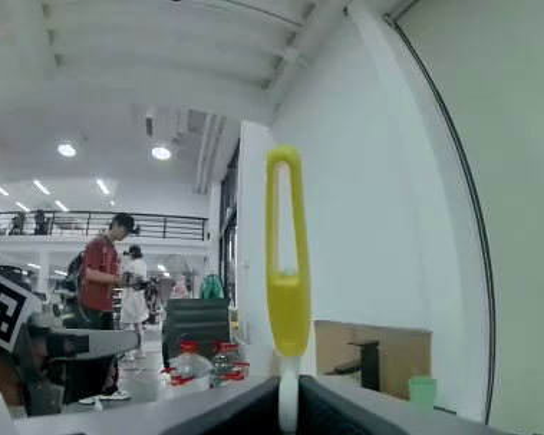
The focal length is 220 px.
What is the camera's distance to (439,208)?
0.483 meters

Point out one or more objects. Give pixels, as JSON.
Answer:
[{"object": "brush", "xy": [286, 267]}]

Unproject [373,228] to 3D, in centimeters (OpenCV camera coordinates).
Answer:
(36.3, 3.1, 72.5)

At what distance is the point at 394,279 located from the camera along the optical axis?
23.71 inches

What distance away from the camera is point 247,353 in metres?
1.276

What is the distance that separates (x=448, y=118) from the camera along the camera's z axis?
65.0 cm

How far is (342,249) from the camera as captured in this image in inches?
34.18

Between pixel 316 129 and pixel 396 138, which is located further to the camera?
pixel 316 129

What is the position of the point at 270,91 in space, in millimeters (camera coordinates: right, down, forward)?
(-28, -1031, 1724)

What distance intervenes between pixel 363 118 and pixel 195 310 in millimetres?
1569

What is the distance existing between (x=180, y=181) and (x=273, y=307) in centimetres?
634.2

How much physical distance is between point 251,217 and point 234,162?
3.073 metres

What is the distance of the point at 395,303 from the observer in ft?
1.887

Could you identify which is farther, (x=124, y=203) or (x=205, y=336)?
(x=124, y=203)

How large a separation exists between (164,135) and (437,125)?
5.349m

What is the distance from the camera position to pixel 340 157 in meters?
0.965

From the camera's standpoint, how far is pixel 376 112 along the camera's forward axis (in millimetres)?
788

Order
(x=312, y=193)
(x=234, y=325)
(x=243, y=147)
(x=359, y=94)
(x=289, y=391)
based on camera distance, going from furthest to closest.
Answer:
(x=243, y=147) > (x=234, y=325) > (x=312, y=193) > (x=359, y=94) > (x=289, y=391)
